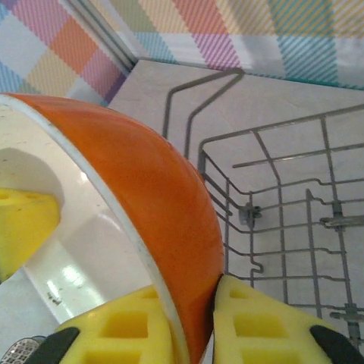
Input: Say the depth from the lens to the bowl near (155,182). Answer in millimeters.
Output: ~73 millimetres
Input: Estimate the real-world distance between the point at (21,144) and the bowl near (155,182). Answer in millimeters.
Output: ~78 millimetres
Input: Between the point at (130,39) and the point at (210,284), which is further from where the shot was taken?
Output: the point at (130,39)
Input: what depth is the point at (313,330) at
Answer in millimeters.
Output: ~60 millimetres
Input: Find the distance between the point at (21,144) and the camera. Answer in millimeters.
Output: ~122 millimetres
